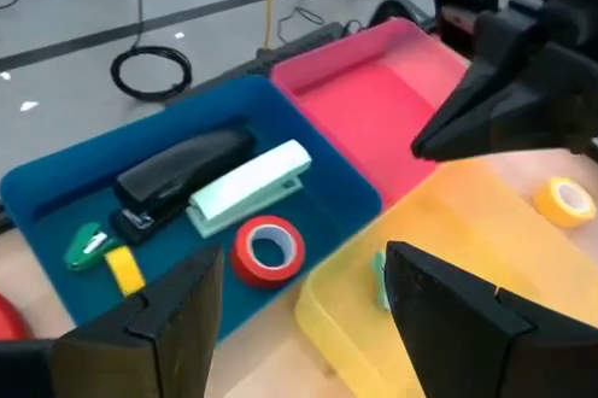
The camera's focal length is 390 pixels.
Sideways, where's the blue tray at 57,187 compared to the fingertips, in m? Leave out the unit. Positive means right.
-0.179
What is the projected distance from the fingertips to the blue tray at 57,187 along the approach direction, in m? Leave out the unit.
0.198
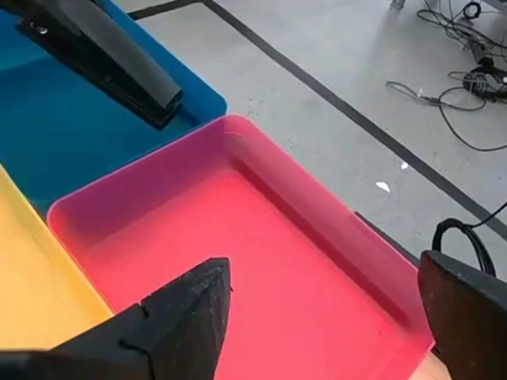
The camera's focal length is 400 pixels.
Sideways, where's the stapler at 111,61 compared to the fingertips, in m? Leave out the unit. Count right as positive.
-0.157
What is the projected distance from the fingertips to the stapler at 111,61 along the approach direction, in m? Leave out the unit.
0.258
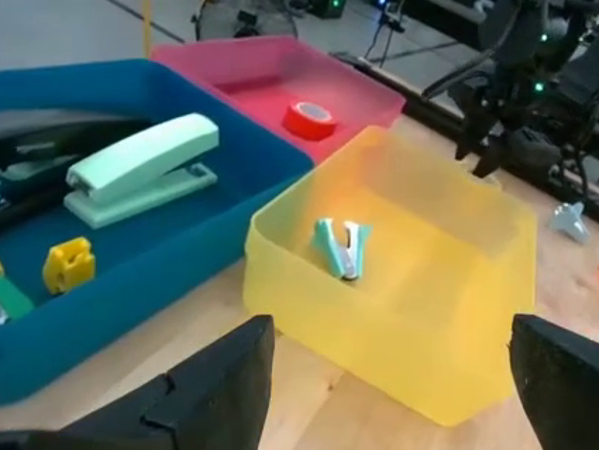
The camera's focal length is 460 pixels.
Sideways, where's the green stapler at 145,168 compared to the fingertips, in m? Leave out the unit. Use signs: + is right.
-0.152
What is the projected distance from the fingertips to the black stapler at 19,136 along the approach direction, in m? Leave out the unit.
0.179
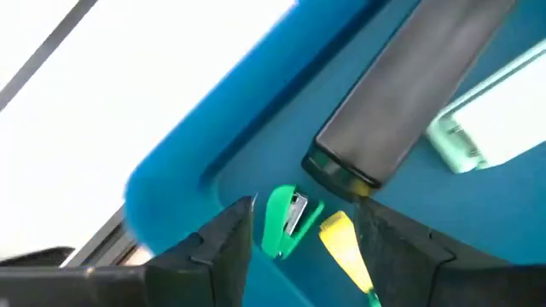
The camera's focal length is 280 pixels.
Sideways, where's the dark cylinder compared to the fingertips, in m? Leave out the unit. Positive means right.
0.031
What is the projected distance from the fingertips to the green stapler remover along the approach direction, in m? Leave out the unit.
0.021
